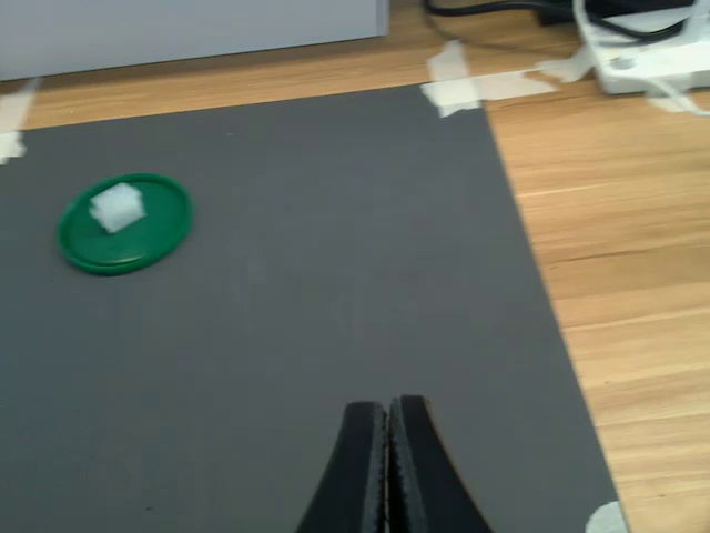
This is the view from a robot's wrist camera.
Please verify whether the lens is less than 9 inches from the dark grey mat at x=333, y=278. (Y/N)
N.
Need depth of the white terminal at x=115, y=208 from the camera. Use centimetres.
It's roughly 44.5 centimetres from the lens.
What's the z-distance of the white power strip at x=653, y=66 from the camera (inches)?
20.0 inches.
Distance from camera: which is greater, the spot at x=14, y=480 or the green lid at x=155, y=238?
Probably the green lid at x=155, y=238.
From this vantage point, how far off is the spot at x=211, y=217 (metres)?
I'd say 0.462 metres.
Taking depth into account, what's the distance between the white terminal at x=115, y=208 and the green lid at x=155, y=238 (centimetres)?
Around 3.2 centimetres, point to point.
